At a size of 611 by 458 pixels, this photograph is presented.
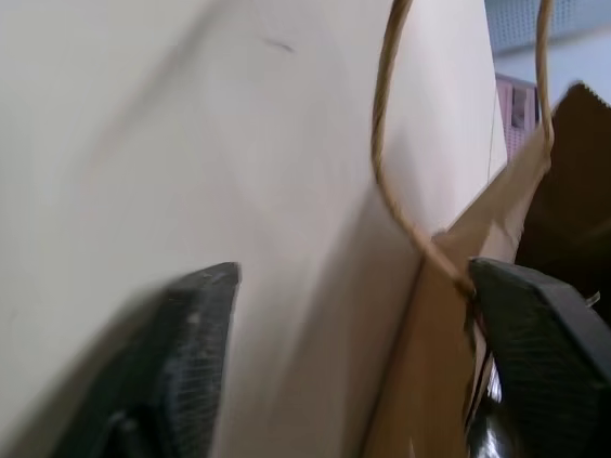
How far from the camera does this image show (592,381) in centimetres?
6.1

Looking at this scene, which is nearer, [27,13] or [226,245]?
[27,13]

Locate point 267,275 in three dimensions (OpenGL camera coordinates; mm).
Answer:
(-11, -13, -118)

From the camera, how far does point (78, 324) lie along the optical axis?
0.075 m

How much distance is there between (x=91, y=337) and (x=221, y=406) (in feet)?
0.103

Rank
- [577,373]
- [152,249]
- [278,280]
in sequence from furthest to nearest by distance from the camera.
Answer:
[278,280] → [152,249] → [577,373]

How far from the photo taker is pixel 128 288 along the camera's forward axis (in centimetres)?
8.2

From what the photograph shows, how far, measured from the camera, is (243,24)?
0.117 m

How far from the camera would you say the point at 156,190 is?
0.091m

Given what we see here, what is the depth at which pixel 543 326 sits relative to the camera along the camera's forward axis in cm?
7.2

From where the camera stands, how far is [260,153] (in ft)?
0.397

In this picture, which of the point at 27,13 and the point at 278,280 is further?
the point at 278,280

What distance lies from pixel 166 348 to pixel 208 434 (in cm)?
2.1

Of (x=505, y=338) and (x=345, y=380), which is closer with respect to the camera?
(x=505, y=338)

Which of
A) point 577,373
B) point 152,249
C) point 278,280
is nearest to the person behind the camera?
point 577,373

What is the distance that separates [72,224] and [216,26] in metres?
0.062

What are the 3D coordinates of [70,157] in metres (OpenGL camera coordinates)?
(-0.042, 0.013, -0.076)

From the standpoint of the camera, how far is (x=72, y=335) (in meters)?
0.074

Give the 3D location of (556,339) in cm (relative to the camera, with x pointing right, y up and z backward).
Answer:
(4.1, -1.8, -6.8)

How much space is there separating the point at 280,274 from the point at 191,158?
0.043 meters

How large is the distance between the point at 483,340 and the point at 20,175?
0.103 meters

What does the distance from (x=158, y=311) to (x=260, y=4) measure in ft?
0.305

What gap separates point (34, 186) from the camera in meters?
0.071
